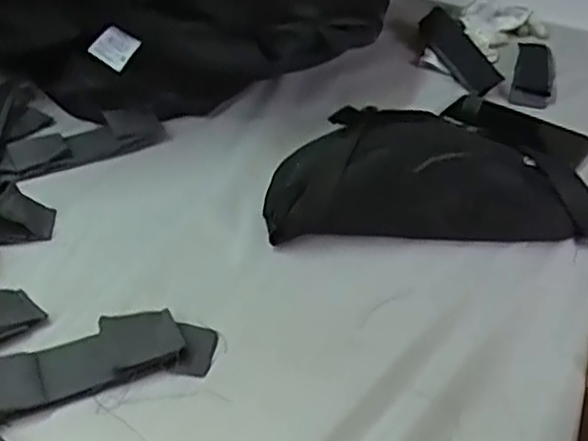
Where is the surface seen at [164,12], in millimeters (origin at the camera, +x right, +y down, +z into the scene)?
(-124, -200, 666)

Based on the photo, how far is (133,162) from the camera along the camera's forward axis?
703 millimetres

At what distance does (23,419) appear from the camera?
44.6 centimetres

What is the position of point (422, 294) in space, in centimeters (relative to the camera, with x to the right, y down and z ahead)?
(10.7, 6.1, 56.8)

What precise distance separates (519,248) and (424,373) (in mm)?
185

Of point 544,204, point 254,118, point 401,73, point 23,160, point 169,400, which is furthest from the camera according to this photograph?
point 401,73

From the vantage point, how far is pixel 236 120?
0.759m

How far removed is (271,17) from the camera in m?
0.680

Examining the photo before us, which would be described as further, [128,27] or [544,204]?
[128,27]

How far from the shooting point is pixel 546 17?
92.6 cm

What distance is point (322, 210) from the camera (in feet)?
1.980

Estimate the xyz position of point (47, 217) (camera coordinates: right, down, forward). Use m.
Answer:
(-0.219, -0.003, 0.620)

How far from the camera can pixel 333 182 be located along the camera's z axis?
0.597 meters

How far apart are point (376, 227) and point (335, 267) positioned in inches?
2.36

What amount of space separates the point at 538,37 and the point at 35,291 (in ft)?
2.487

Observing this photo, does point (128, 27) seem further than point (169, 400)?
Yes

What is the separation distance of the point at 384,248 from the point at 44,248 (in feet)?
0.951

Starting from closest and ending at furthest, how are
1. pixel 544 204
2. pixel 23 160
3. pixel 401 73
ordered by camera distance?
pixel 544 204 < pixel 23 160 < pixel 401 73

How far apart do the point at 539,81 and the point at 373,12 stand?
8.45 inches

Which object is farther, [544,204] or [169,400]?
[544,204]

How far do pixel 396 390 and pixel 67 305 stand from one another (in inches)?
10.11

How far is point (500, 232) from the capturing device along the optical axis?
2.002ft

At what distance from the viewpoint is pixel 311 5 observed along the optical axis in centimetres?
70.6
